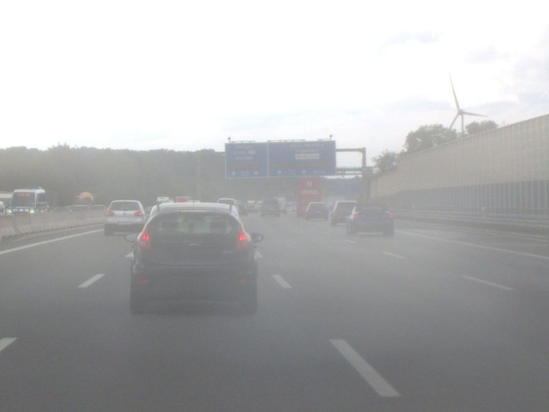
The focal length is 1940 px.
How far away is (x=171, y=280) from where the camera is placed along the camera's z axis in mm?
23372

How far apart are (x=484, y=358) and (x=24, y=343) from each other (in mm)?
4596

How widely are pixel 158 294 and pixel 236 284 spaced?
96cm

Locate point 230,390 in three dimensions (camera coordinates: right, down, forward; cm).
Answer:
(-35, 145, 1532)

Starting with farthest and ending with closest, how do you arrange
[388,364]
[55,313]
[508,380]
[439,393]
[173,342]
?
[55,313], [173,342], [388,364], [508,380], [439,393]

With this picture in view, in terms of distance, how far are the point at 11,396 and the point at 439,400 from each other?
321 centimetres

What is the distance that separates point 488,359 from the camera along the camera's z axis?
18275 millimetres

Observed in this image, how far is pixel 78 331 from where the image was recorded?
21.4 metres

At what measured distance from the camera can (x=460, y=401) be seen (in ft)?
47.6

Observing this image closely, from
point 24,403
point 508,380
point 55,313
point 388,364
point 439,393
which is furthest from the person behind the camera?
point 55,313

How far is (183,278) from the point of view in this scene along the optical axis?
23332 millimetres

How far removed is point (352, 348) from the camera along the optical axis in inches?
763

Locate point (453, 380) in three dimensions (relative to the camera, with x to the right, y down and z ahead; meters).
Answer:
(1.50, 1.45, 16.23)

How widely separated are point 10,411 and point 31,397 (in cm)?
69

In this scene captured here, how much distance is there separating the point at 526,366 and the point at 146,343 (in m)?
4.05

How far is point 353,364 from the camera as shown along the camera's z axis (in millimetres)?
17395

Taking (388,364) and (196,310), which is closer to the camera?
(388,364)

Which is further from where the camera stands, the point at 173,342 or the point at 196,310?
the point at 196,310

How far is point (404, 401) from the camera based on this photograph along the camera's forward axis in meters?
14.4

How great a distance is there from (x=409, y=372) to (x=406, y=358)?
143 cm

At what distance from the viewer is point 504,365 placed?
17.5 meters

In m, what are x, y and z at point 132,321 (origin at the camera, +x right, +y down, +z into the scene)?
(-1.72, 1.38, 23.38)

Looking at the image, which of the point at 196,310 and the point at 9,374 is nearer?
the point at 9,374
